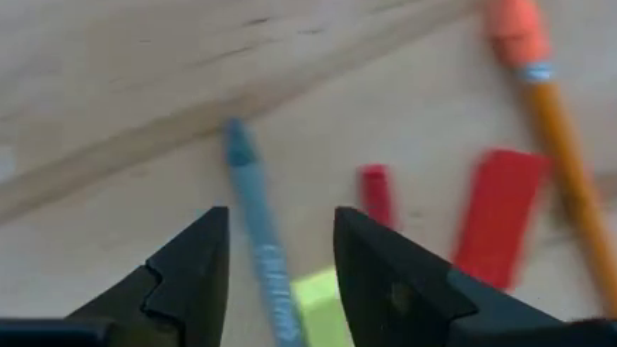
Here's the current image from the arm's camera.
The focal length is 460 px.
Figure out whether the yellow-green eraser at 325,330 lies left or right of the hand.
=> right
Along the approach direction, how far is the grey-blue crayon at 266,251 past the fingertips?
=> 2.2 centimeters
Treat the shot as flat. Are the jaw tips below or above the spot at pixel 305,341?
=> above
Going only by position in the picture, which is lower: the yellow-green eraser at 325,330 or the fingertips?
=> the yellow-green eraser at 325,330
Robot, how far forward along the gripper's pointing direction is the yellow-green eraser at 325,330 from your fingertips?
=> 2.0 centimeters
